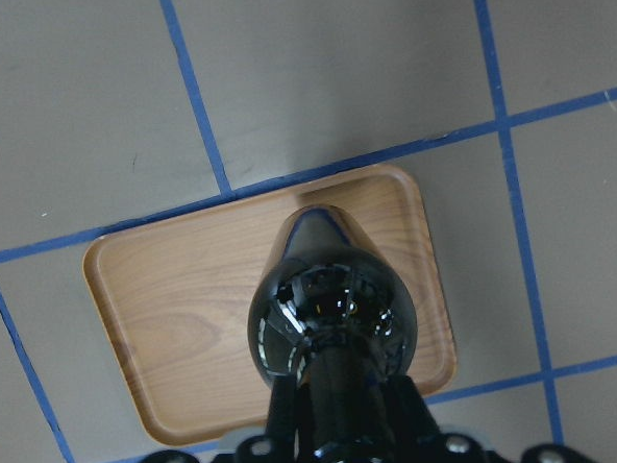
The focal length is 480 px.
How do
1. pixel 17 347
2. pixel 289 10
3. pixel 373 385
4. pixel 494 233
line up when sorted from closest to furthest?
1. pixel 373 385
2. pixel 289 10
3. pixel 494 233
4. pixel 17 347

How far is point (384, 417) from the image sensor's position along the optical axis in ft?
0.434

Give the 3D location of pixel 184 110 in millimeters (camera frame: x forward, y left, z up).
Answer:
(412, 106, 104)

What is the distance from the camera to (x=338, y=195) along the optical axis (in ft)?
1.382

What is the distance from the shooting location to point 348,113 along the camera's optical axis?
1.337 feet

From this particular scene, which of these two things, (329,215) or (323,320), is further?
(329,215)

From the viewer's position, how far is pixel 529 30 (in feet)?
1.270

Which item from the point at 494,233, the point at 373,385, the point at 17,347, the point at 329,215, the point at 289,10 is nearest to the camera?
the point at 373,385

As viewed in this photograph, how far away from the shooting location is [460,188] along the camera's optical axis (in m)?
0.419

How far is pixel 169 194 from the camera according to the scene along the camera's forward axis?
430mm

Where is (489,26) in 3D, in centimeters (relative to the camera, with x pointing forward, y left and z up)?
(38.8, -14.6, 16.5)

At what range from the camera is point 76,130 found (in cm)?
42.0

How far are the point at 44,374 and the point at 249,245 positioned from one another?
0.250 metres

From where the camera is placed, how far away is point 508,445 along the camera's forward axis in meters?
0.477

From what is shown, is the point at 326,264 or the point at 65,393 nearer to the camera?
the point at 326,264

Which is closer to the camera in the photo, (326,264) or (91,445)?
(326,264)

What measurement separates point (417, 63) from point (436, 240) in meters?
0.152

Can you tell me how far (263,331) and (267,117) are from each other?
251 millimetres

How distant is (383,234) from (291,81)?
0.502ft

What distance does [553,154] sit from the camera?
0.409 meters

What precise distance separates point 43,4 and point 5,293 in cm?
26.4

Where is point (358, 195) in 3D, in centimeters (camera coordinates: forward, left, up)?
(42.1, -4.3, 3.1)

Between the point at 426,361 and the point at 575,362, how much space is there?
0.140 meters
